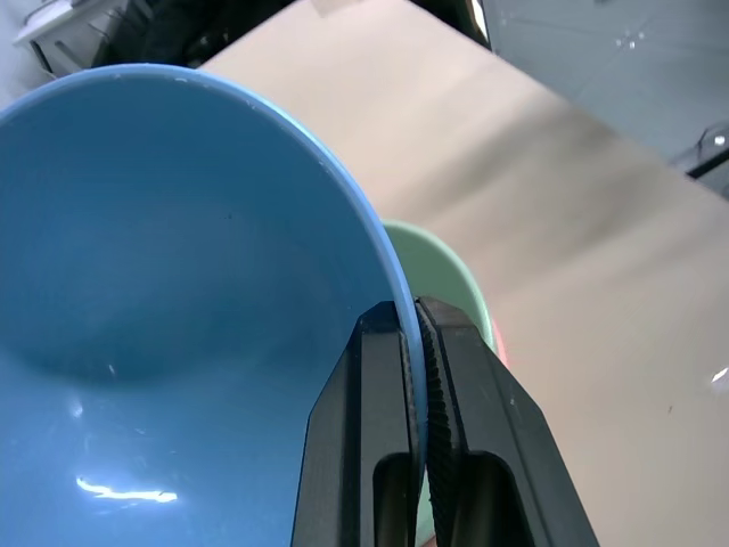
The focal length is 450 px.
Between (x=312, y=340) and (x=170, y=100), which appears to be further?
(x=312, y=340)

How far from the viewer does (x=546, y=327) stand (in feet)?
0.721

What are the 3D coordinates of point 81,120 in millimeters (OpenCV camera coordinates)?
(-65, -36, 102)

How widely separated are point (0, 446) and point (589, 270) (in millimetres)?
245

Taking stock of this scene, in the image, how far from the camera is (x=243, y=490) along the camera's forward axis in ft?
0.402

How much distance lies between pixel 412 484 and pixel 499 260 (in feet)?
0.661

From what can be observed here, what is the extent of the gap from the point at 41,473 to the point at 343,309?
4.08 inches

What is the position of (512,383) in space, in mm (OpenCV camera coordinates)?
(22, 16, 68)

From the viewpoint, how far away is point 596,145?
0.853 ft

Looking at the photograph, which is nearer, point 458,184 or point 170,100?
point 170,100

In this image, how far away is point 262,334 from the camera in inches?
4.88

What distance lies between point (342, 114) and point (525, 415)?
0.354 metres

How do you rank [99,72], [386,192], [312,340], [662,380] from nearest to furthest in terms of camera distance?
[99,72]
[312,340]
[662,380]
[386,192]

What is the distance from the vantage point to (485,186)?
0.910 feet

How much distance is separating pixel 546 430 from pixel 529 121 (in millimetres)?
269

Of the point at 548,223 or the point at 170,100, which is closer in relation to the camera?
the point at 170,100

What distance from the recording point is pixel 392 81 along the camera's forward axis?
0.374 metres

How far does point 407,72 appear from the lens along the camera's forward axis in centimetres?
37.3

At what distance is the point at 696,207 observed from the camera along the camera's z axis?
220mm

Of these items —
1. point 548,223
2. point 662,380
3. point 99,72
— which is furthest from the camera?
point 548,223

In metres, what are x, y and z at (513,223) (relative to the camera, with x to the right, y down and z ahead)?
(0.085, -0.030, 0.256)

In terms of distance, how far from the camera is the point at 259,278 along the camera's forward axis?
0.394ft

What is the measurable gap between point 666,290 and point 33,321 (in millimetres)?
250
